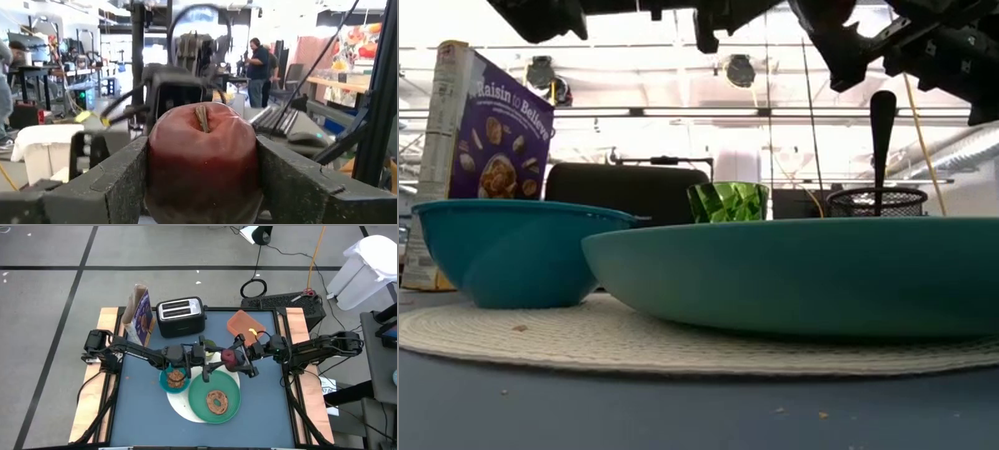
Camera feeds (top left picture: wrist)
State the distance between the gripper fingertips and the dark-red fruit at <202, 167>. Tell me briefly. 1.9cm, roughly.
